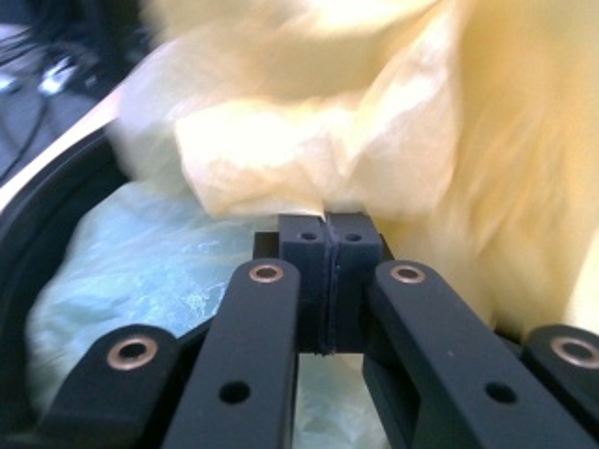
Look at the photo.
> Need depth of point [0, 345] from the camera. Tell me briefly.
0.143 m.
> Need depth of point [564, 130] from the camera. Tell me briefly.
0.098 m.
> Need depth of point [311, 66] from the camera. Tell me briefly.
0.129 m.
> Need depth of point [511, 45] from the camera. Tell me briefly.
0.101 m.
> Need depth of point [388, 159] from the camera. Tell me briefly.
0.113 m.
